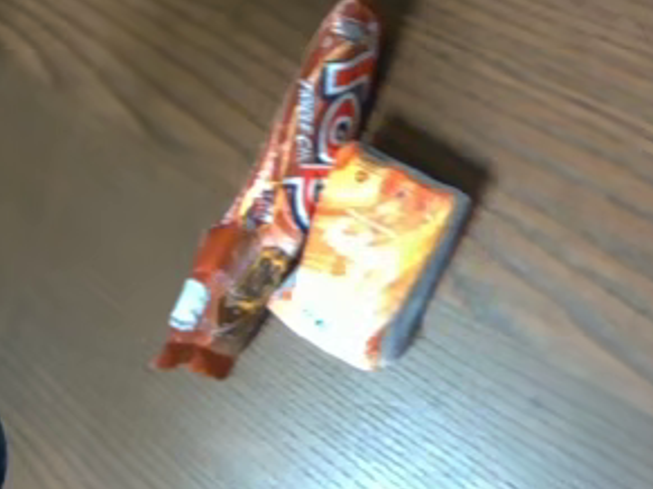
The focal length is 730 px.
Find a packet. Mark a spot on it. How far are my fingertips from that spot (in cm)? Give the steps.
Where the fingertips would meet: pixel (346, 430), depth ≈ 9.5 cm
Packet: pixel (247, 252), depth ≈ 29.2 cm
Forward = object depth − fingertip depth = 29.2 − 9.5 = 19.7 cm
Right of the fingertips ≈ -4.0 cm
Down from the fingertips ≈ 0.1 cm
Straight-line distance = √(forward² + right² + down²) = √(19.7² + (-4.0)² + 0.1²) = 20.1 cm
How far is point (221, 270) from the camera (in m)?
0.285
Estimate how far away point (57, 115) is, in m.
0.382
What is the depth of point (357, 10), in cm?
26.7
